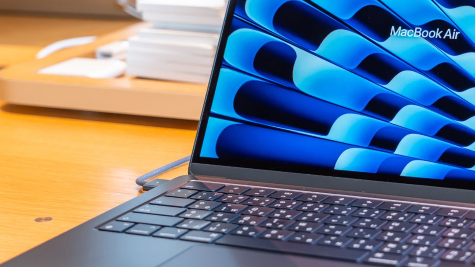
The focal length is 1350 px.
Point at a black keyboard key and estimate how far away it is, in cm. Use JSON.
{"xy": [294, 247], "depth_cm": 77.9}
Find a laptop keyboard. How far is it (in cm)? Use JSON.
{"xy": [359, 228], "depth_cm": 79.9}
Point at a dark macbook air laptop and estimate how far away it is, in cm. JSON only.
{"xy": [397, 125], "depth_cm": 88.2}
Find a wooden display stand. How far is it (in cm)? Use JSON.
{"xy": [98, 89], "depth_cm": 110.3}
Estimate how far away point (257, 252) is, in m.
0.773
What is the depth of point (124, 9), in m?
1.469
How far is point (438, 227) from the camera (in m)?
0.796
